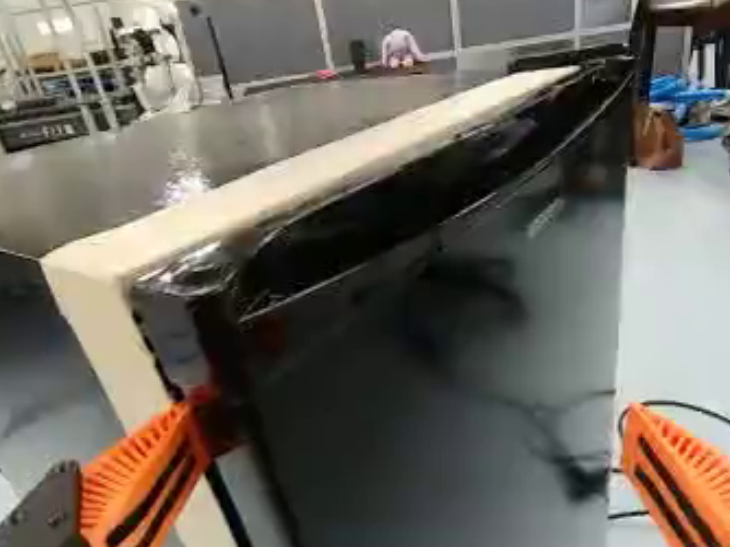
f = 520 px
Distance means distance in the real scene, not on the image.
1. Say how far pixel <254, 399> is from pixel <726, 187>.
9.4 feet.
2. Pixel <57, 99> from pixel <296, 327>, distance?
19.6 feet.
3. between pixel <296, 327> and pixel <57, 99> which is further from camera
Pixel <57, 99>.
